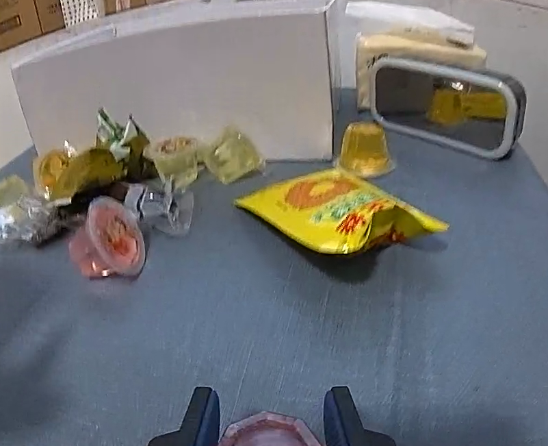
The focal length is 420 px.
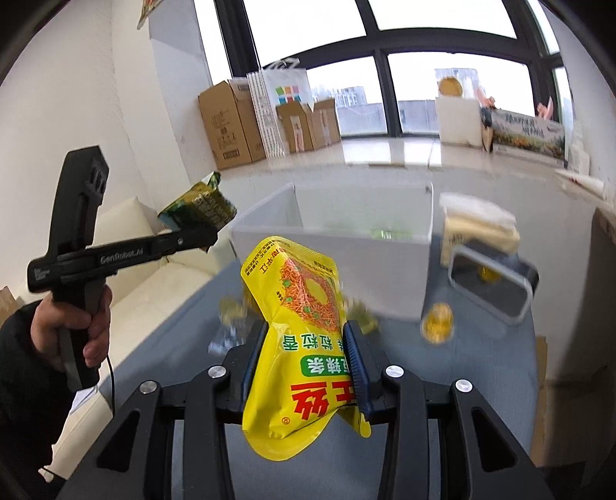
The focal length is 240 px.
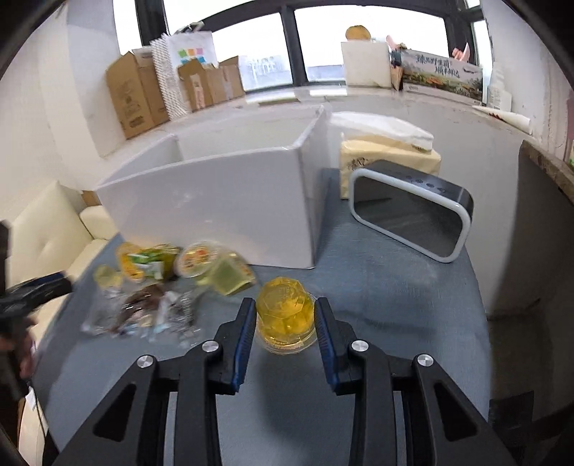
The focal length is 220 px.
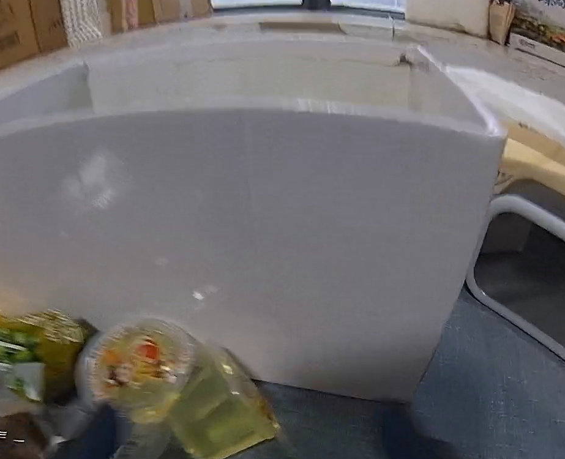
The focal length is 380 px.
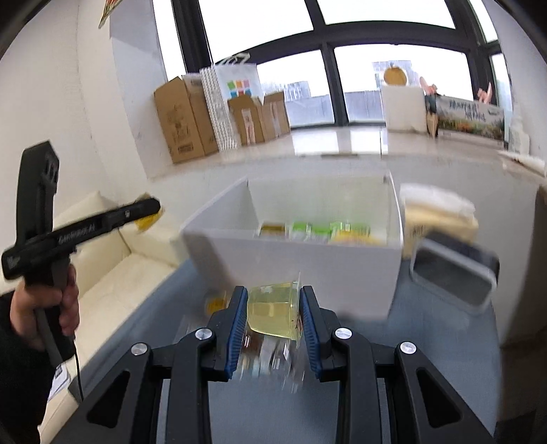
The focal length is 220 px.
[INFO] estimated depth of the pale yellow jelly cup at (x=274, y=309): 11 cm
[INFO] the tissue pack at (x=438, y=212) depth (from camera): 25 cm
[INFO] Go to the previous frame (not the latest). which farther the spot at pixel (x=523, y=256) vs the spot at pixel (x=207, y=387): The spot at pixel (x=523, y=256)
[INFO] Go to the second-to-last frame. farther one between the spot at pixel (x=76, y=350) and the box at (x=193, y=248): The spot at pixel (x=76, y=350)
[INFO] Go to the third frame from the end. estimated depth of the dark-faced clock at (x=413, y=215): 19 cm
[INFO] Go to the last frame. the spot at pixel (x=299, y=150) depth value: 55 cm
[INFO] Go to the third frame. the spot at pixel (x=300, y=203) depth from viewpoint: 16 cm
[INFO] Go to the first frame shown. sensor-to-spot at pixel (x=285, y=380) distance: 16 cm
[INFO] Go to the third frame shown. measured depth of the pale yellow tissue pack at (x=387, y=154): 22 cm
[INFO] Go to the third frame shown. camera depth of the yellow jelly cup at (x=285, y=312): 11 cm
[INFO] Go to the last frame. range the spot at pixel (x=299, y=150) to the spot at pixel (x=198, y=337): 54 cm
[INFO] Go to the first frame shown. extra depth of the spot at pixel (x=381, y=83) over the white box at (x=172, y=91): 5 cm
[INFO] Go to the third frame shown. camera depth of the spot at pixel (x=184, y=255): 21 cm
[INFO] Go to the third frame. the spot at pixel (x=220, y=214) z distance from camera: 19 cm
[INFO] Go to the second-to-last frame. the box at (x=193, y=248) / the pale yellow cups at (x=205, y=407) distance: 6 cm
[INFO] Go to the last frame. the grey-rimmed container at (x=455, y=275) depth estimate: 21 cm
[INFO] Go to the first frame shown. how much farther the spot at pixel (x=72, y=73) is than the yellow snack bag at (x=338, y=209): 10 cm
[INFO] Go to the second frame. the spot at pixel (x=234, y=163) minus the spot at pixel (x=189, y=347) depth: 61 cm
